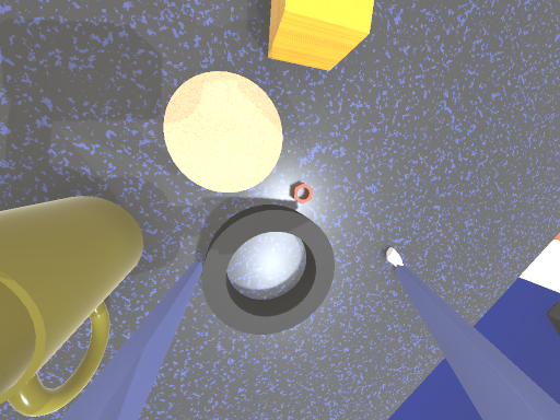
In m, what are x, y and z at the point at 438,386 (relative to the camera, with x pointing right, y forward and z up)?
(1.025, 1.374, -1.146)

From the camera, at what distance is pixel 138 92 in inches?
5.86

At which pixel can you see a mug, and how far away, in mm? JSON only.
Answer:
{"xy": [58, 291], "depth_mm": 86}

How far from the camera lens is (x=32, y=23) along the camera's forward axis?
13.0cm

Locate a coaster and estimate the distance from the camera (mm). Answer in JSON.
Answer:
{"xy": [222, 131], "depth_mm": 163}

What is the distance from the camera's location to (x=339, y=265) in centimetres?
21.7

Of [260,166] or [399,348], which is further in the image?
[399,348]

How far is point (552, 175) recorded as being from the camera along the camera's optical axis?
0.863ft

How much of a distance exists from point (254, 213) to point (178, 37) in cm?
13.4

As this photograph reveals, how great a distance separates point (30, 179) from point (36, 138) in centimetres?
2.9

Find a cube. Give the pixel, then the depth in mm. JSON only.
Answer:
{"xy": [317, 30], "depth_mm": 127}

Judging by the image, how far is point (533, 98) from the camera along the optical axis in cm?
23.2

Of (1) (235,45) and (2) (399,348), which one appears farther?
(2) (399,348)

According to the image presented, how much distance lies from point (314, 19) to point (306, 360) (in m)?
0.294

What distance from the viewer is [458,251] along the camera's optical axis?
0.826ft

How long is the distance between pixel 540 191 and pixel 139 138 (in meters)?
0.442

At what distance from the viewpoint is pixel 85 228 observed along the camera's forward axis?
11.6cm

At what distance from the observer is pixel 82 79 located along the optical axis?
0.461ft

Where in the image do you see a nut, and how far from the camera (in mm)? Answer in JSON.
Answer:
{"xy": [306, 195], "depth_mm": 189}

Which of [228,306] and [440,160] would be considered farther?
[440,160]

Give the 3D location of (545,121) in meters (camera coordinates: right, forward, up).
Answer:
(0.303, 0.242, 0.101)
